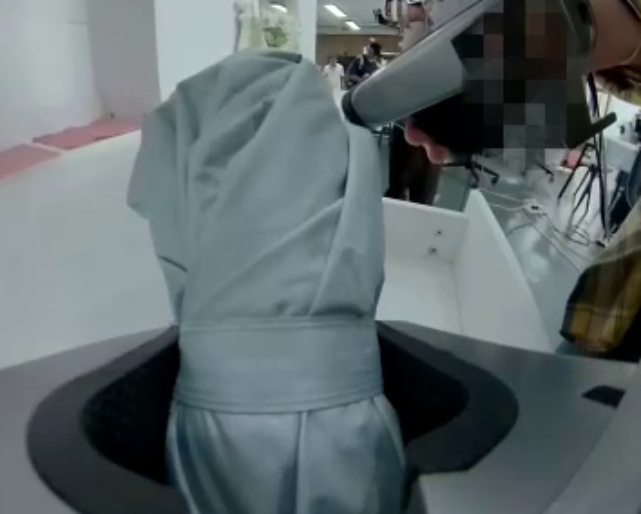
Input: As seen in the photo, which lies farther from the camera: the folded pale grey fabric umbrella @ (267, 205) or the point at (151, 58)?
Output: point at (151, 58)
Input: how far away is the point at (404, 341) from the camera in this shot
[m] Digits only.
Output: 0.102
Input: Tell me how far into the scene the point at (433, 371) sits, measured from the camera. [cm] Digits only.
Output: 8.4
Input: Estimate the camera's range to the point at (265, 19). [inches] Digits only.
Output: 32.4
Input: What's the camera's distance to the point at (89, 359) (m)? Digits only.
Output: 0.067
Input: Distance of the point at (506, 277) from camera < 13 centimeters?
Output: no
